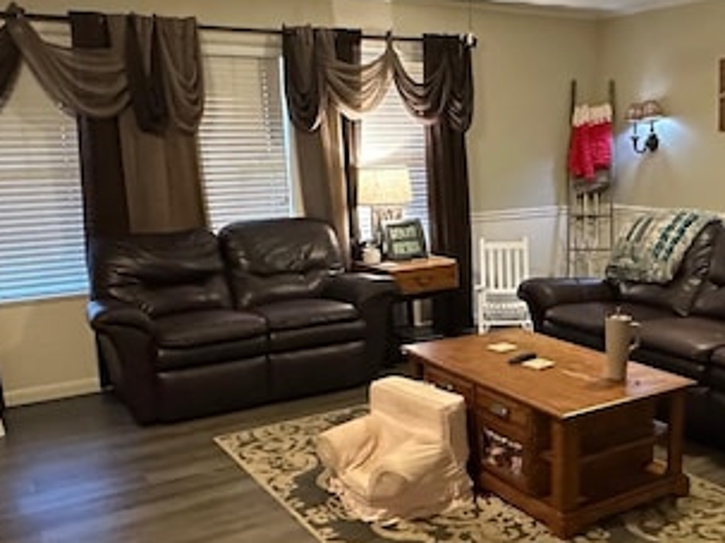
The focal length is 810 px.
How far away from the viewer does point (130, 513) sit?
344cm

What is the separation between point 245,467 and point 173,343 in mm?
898

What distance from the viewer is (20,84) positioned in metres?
4.97

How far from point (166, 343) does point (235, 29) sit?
2.15 m

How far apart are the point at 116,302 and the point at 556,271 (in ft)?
12.1

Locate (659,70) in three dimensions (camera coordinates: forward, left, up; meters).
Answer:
(6.15, -2.34, 1.59)

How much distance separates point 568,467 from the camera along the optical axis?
286cm

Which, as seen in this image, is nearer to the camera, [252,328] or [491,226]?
[252,328]

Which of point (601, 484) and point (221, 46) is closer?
point (601, 484)

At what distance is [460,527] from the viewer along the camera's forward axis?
305 cm

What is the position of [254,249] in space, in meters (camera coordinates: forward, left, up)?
(5.25, 0.64, 0.13)

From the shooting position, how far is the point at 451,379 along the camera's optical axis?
11.5ft

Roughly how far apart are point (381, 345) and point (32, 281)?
2.04 metres

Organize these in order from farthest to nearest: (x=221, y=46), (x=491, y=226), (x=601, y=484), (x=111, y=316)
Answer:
(x=491, y=226), (x=221, y=46), (x=111, y=316), (x=601, y=484)

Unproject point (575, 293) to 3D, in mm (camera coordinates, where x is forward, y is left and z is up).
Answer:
(4724, -1282, -130)

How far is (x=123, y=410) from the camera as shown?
4.80 metres

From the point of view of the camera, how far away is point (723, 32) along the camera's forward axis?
5.58 m

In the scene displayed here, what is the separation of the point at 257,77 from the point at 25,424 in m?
2.52

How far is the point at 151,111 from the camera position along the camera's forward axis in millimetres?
5147

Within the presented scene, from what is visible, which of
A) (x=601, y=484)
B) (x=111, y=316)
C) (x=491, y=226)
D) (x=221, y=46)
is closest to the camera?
(x=601, y=484)

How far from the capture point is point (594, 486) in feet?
9.87

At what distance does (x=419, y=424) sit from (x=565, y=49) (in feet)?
14.5

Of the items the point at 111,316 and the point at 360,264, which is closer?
the point at 111,316
